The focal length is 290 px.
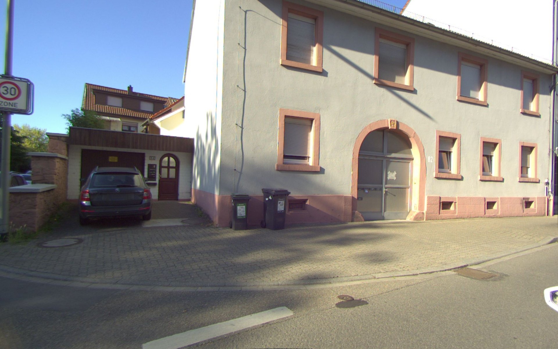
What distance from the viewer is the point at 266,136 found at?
8295mm

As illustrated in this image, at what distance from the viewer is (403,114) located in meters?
10.3

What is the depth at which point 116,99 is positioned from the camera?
102 feet

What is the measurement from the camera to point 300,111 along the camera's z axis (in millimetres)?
8717

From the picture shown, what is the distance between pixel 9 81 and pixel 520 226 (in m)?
13.8

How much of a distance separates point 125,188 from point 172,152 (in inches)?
231

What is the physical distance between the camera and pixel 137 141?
11352mm

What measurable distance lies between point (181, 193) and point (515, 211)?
14989 millimetres

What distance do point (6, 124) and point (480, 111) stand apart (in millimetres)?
52908

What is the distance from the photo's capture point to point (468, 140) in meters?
11.7

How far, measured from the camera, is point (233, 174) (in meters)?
7.92

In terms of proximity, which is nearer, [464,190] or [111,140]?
[111,140]

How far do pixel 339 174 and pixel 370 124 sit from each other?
6.74ft

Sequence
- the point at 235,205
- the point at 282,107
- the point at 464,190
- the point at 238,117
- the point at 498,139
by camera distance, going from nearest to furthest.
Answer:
the point at 235,205
the point at 238,117
the point at 282,107
the point at 464,190
the point at 498,139

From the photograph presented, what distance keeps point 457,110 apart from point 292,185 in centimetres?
780

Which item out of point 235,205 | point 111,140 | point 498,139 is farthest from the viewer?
point 498,139

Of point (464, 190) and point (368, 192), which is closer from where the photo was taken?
point (368, 192)

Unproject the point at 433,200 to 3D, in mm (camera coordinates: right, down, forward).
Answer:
(5802, 888, 10900)

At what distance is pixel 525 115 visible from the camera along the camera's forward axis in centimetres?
1327

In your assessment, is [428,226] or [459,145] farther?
[459,145]

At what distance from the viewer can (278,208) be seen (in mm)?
7778

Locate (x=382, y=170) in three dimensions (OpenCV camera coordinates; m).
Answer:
(3.71, -0.22, 10.42)

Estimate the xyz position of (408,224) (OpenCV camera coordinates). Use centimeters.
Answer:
(391, 142, 881)
